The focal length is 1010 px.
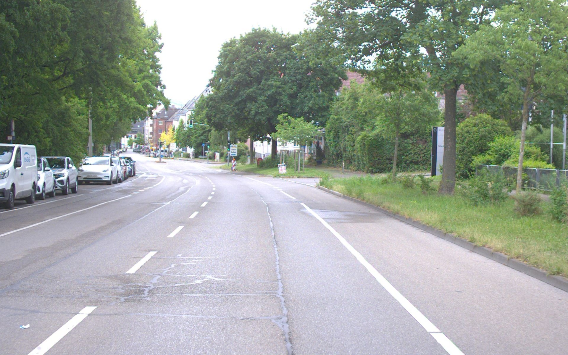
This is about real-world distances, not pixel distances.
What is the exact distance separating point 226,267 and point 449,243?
5.99 m

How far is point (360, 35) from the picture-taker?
29553mm

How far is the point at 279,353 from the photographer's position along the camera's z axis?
26.4ft

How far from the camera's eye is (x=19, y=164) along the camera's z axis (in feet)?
98.2

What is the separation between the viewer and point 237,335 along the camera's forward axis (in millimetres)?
8901

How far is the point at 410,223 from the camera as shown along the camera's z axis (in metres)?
24.9

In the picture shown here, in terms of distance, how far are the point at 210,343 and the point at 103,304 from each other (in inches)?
103

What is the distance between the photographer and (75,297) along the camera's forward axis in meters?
11.2

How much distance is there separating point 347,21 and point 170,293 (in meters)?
19.5

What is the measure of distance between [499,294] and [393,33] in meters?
17.0

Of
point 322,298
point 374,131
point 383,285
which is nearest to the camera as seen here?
point 322,298

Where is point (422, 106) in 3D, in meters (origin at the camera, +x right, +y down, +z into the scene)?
(5.49, -2.62, 39.51)

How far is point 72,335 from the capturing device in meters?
8.78

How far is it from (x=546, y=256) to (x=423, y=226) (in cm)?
890

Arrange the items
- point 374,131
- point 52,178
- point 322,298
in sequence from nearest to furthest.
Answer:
point 322,298 < point 52,178 < point 374,131

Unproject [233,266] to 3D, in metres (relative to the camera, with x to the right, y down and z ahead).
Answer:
(-0.69, 1.31, 14.39)

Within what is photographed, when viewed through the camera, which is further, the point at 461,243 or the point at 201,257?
the point at 461,243

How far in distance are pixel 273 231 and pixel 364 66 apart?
47.4 feet

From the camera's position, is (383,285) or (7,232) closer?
(383,285)

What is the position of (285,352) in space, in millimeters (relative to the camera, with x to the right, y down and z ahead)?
(22, 1414, 8085)

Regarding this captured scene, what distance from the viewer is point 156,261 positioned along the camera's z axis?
595 inches

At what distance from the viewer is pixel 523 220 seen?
2069 cm
